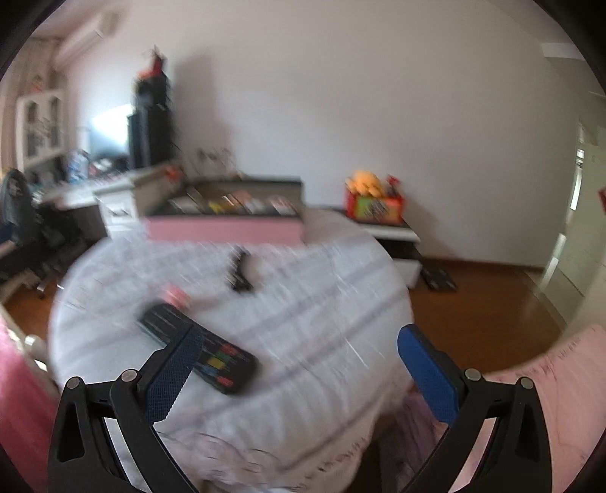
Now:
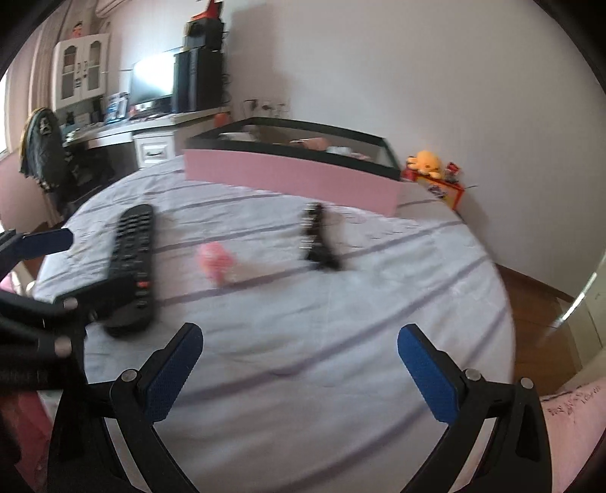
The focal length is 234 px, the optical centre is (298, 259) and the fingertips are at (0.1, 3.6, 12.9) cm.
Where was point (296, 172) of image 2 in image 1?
[227, 227]
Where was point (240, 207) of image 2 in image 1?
[189, 258]
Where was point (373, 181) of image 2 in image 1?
[281, 226]
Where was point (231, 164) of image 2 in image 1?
[181, 226]
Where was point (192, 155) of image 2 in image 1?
[153, 222]
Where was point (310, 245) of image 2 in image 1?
[232, 279]
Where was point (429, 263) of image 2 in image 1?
[321, 278]
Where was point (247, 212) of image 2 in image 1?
[194, 261]
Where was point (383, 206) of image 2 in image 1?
[292, 242]
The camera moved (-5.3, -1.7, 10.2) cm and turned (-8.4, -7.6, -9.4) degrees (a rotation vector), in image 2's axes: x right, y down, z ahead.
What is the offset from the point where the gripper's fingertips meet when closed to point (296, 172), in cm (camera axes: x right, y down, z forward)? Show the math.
In image 1: (227, 227)
Lens distortion: too large to triangulate
Estimated depth ≈ 25.4 cm
Right of the camera ≈ -0.2 cm
Down from the camera ≈ -10.0 cm
From the fingertips = (right, down, depth) - fingertips = (-0.2, -10.0, 25.4) - (0.1, 3.6, 12.9) = (-0.3, -13.6, 12.5) cm
If I closed now, would that point be between the fingertips? no
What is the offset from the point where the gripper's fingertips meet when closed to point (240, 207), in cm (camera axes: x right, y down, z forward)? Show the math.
In image 1: (189, 258)
Lens distortion: too large to triangulate
Estimated depth ≈ 23.8 cm
Right of the camera ≈ -6.1 cm
Down from the camera ≈ -5.6 cm
From the fingertips = (right, down, depth) - fingertips = (-6.1, -5.6, 23.8) - (0.1, 3.6, 12.9) = (-6.2, -9.2, 10.9) cm
If I closed now, would that point be between the fingertips? no
